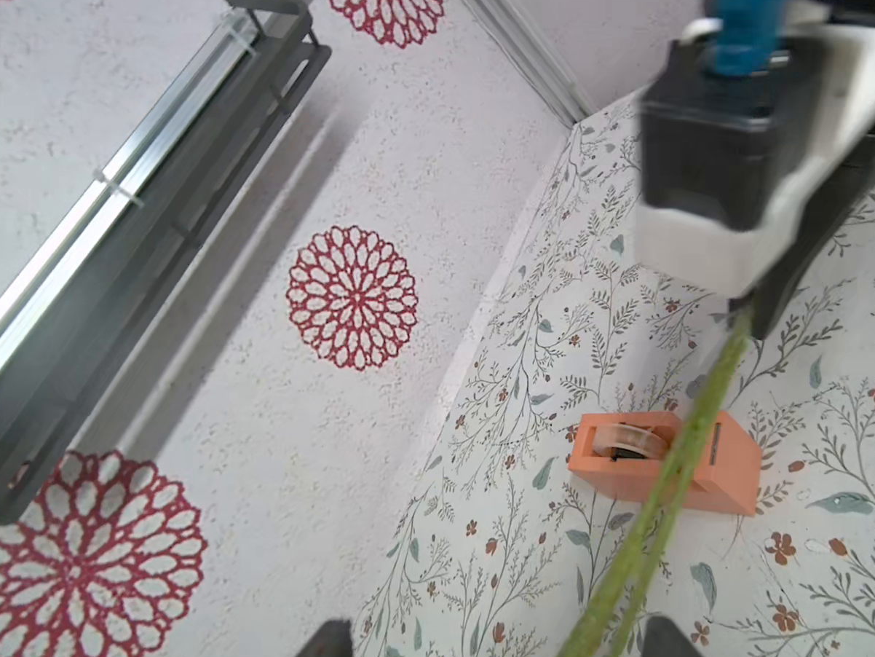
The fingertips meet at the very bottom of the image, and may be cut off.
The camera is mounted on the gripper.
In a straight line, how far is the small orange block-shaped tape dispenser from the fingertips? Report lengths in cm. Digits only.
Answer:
23.6
